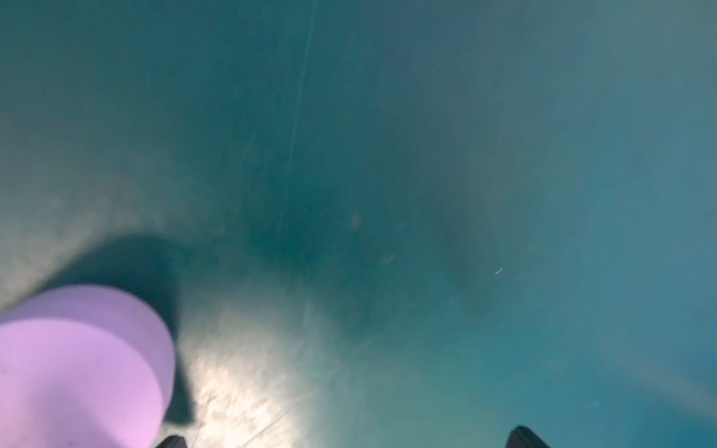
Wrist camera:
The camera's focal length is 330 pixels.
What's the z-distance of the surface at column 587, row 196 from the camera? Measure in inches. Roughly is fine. 5 inches
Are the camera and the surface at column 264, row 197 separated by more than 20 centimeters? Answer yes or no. no
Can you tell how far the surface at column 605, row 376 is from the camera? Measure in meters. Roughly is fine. 0.16 meters
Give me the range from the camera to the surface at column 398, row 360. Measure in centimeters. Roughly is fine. 12 centimeters
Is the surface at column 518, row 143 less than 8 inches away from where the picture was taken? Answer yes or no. yes
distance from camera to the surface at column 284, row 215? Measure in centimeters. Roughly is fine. 10 centimeters
